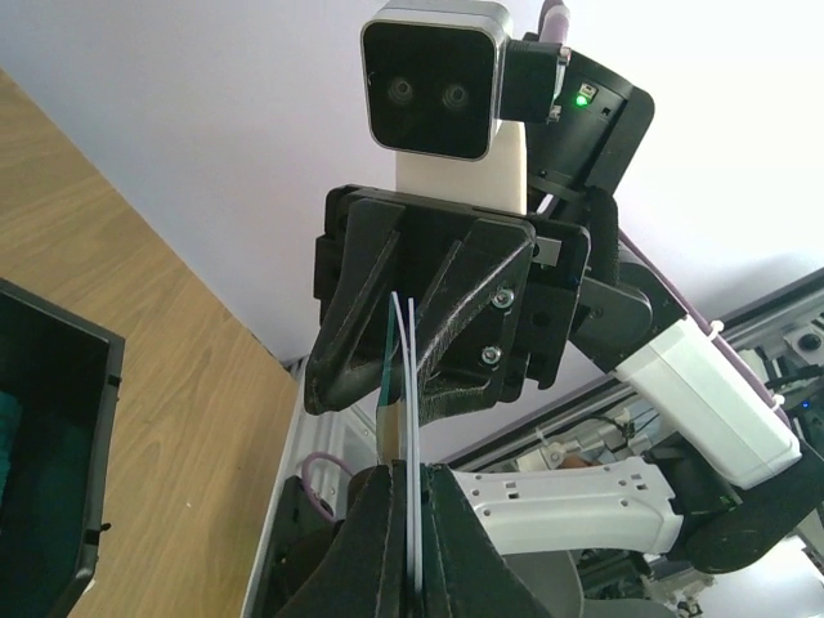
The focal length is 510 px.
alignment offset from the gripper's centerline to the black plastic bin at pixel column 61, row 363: left: 21 cm; down: 8 cm
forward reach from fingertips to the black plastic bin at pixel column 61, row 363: 18 cm
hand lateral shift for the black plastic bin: left: 21 cm
